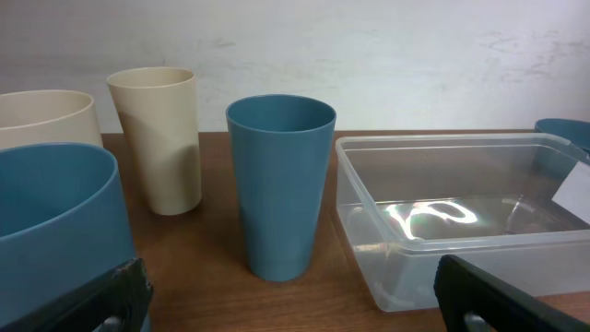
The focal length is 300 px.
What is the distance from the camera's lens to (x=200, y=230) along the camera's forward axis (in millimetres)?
354

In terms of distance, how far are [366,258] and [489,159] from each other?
247mm

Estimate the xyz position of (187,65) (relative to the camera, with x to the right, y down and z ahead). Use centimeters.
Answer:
(-19.7, -18.5, 54.2)

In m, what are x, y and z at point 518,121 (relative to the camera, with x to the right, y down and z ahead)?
(0.531, -0.108, 0.705)

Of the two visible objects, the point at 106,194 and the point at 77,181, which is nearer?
the point at 106,194

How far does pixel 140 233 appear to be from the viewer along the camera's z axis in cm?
34.3

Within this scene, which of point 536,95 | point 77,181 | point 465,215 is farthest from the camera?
point 536,95

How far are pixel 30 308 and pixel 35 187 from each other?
8.6 centimetres

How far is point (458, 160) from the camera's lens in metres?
0.397

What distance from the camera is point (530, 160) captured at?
0.412m

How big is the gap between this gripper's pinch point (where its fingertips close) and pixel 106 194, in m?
0.102

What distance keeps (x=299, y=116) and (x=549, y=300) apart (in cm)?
30.3

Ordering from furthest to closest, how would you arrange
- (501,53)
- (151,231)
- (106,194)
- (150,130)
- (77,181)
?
(501,53) > (151,231) > (150,130) > (77,181) > (106,194)

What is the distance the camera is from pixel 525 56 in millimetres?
624

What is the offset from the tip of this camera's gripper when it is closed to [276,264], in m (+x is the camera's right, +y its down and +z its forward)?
(-0.018, 0.058, 0.188)

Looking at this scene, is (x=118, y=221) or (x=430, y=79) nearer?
(x=118, y=221)

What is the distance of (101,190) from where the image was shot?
137 millimetres

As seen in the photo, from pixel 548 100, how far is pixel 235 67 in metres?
0.713

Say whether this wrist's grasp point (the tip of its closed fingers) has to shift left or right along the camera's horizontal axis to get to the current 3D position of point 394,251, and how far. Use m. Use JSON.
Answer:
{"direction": "right", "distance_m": 0.076}

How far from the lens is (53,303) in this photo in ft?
0.215

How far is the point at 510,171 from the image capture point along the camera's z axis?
1.370ft

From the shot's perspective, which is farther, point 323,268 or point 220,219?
point 220,219

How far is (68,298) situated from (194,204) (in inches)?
13.02

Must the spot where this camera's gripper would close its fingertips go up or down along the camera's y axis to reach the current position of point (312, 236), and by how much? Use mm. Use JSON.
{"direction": "down", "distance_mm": 33}

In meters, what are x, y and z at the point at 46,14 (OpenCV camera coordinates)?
(-0.399, -0.244, 0.475)

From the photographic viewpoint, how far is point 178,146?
0.331 metres

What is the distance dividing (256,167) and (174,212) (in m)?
0.201
